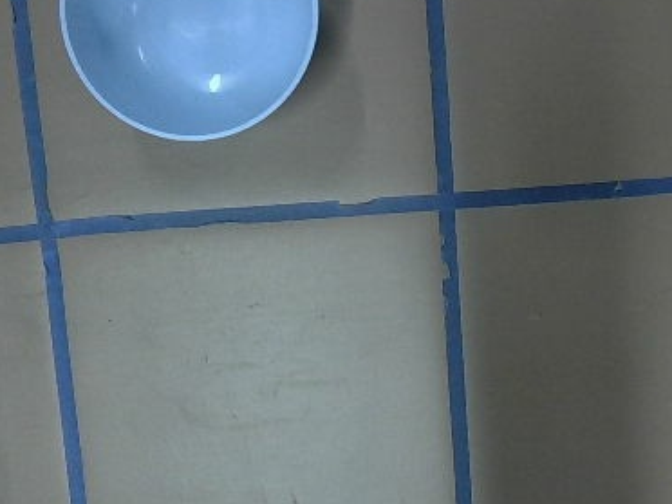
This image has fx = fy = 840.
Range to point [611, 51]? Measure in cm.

47.7 centimetres

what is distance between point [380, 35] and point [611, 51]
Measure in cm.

13.5 centimetres

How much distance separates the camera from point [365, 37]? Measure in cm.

49.0 centimetres

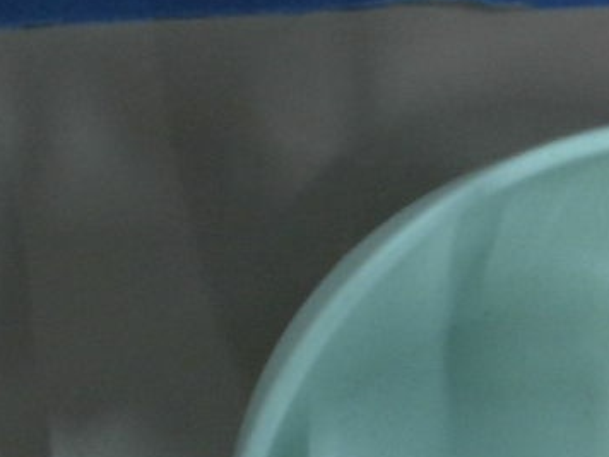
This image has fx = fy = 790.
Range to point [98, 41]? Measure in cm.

15.4 centimetres

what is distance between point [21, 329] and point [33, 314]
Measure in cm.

0.4 centimetres

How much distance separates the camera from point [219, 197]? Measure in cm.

16.4 centimetres

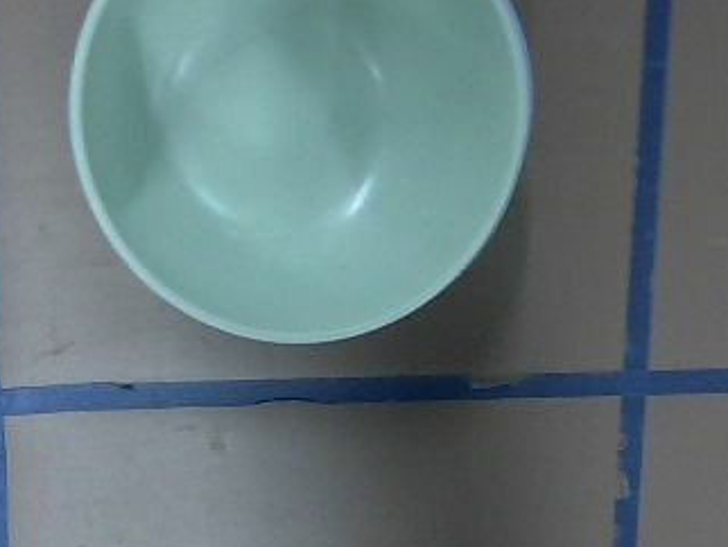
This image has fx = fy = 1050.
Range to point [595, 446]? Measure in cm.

42.2 centimetres

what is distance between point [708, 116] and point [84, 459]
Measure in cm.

27.3 centimetres

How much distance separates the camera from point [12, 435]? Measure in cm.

40.2 centimetres

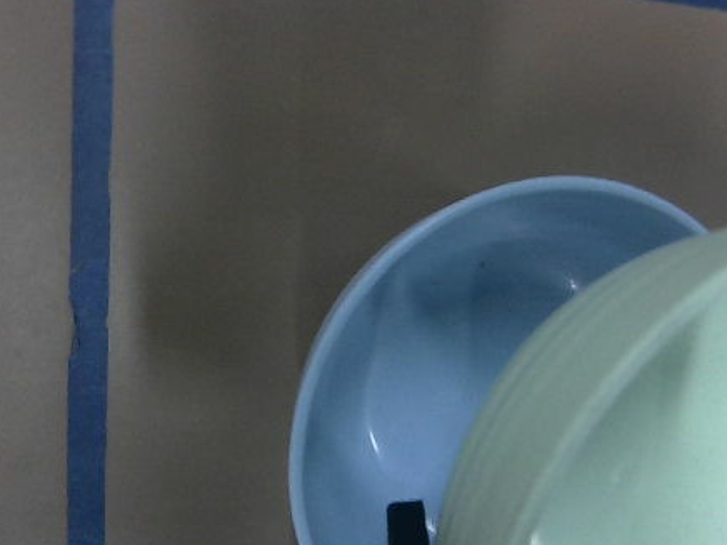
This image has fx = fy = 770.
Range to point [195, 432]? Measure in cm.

22.6 centimetres

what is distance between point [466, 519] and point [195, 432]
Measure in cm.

12.0 centimetres

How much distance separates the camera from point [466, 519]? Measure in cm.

12.6 centimetres

